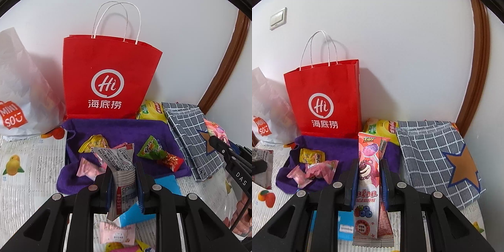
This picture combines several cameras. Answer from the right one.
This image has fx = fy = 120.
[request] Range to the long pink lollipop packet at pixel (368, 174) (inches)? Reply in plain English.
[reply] The camera is separated from the long pink lollipop packet at pixel (368, 174) by 3.6 in.
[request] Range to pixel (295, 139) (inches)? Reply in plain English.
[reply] The camera is separated from pixel (295, 139) by 13.8 in.
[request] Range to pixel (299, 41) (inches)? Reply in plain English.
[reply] The camera is separated from pixel (299, 41) by 10.7 in.
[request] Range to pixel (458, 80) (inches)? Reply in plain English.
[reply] The camera is separated from pixel (458, 80) by 15.2 in.
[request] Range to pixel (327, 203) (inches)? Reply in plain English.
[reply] The camera is separated from pixel (327, 203) by 2.0 in.
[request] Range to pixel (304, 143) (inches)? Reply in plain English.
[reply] The camera is separated from pixel (304, 143) by 14.4 in.
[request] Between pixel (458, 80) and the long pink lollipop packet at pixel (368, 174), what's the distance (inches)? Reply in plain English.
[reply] In the real scene, pixel (458, 80) and the long pink lollipop packet at pixel (368, 174) are separated by 20.0 in, point to point.
